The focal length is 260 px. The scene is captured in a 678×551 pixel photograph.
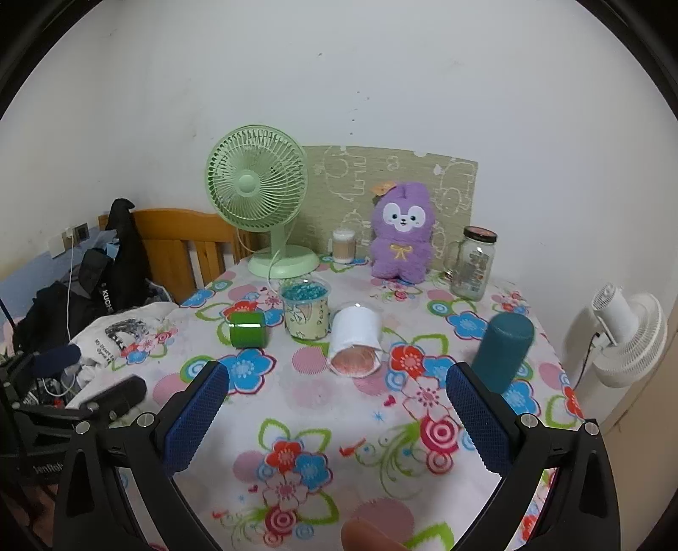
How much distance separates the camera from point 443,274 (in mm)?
606

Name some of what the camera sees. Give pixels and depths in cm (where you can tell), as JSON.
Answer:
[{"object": "white fan", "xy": [627, 339]}, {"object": "white cup", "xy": [354, 341], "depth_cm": 29.9}, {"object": "green cup", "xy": [248, 330], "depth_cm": 34.3}, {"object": "teal cup", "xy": [503, 352], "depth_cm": 23.6}]

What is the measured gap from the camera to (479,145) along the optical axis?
47.3cm

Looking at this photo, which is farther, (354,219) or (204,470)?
(354,219)

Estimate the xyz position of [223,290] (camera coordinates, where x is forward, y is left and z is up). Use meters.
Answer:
(0.513, 0.240, -0.001)

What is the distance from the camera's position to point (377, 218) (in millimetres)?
557

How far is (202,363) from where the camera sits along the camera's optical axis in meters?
0.326

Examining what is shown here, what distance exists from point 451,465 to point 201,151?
36.20 inches

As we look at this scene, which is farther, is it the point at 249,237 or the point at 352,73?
the point at 249,237

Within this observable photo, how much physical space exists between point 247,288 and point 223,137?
31.4 centimetres

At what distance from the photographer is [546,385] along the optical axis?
27.8 centimetres

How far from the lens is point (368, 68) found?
0.449m

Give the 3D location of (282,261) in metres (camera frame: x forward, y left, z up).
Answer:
(0.599, 0.129, 0.066)

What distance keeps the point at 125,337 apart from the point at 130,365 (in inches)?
9.55

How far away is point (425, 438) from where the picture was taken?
23.6 centimetres

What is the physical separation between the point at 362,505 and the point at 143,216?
107.8cm

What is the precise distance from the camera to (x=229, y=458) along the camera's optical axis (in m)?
0.207
